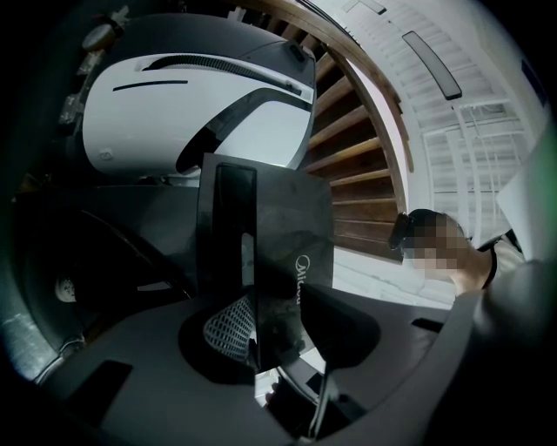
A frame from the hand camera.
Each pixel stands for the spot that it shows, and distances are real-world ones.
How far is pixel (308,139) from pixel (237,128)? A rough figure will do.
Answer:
approx. 29 cm
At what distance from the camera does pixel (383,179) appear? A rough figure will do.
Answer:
approx. 114 cm
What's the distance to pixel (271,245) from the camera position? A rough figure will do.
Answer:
approx. 10 cm
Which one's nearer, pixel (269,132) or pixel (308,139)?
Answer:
pixel (269,132)
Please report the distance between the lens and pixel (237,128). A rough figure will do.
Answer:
approx. 35 cm
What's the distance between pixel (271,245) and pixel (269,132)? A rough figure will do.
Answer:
approx. 44 cm
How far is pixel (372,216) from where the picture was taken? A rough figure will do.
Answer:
approx. 141 cm
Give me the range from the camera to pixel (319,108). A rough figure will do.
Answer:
approx. 115 cm
